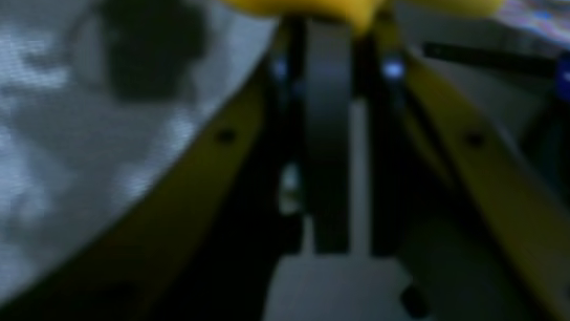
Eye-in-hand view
### Pick the nearer of the spot at pixel [150, 217] and the spot at pixel [147, 46].
spot at pixel [150, 217]

### I need to know if the spot at pixel [104, 67] is closer than 2 m to the camera. True or false?
True.

### Identify the one closer to the camera: the spot at pixel [337, 135] or the spot at pixel [180, 39].
spot at pixel [337, 135]

### distance from the spot at pixel [104, 67] to the spot at pixel [150, 217] in meters? Roughly is fine. Digits only.
0.87

